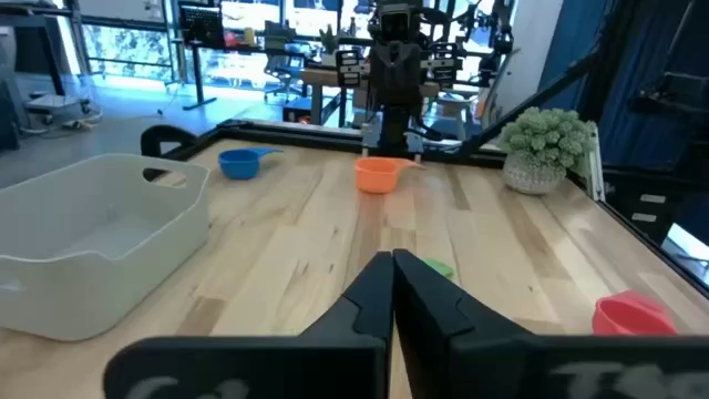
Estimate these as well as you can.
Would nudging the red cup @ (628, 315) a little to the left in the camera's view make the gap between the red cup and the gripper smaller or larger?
Smaller.
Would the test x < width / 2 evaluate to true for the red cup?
No.
